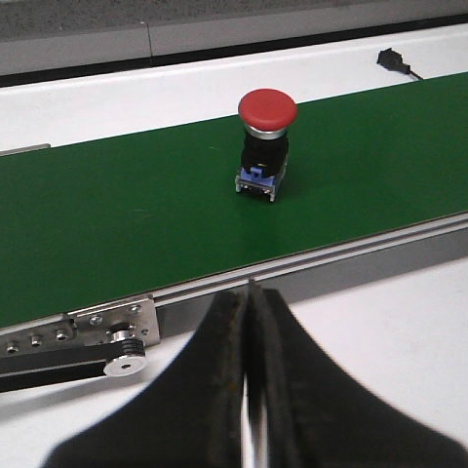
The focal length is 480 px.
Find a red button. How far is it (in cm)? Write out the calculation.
Pixel: (266, 109)
Endpoints: (238, 110), (296, 110)
Apparent span = 296 - 238 = 58 px
Physical span ~ 3.5 cm
Depth = focal length * physical span / apparent span = 480 * 3.5 / 58 = 29.0 cm
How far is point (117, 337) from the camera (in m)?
0.311
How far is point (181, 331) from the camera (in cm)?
36.1
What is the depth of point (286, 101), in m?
0.290
